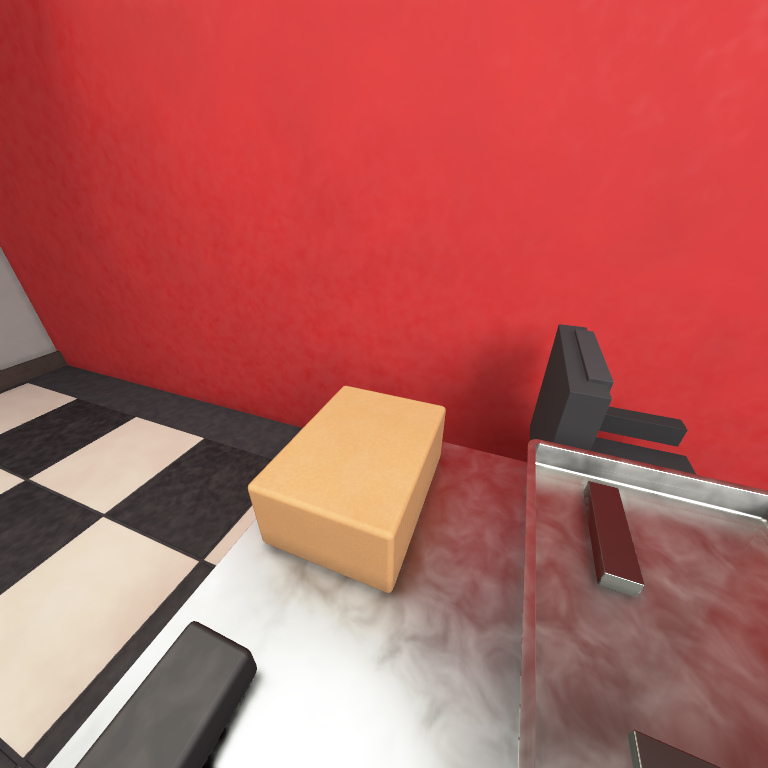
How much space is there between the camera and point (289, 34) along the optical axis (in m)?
1.16

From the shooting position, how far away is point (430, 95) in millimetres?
1098

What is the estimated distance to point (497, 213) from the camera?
1.19 meters

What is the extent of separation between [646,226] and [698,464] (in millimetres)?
972

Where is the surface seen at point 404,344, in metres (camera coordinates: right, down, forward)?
(0.096, -0.186, 1.573)

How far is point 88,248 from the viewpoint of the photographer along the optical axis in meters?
2.06

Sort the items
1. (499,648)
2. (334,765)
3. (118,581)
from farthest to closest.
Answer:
(118,581) > (499,648) > (334,765)

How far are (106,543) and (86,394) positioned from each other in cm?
155.6

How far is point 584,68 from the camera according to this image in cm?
94.4

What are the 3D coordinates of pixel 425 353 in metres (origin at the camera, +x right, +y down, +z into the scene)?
(0.193, -0.142, 1.555)

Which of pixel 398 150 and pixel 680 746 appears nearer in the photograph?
pixel 680 746

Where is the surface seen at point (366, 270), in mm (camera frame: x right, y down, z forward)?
(-77, -498, 1467)

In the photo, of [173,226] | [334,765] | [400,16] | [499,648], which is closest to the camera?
[334,765]

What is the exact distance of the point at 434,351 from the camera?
5.031 ft

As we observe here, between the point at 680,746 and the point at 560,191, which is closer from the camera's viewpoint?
the point at 680,746

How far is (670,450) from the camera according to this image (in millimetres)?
1358

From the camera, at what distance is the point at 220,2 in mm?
1189

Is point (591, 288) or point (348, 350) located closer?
point (591, 288)

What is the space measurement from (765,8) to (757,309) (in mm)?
756

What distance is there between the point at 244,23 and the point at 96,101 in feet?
3.01

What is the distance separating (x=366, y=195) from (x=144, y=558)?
1.73 metres

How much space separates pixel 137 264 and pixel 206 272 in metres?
0.53

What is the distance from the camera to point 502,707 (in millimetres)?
365
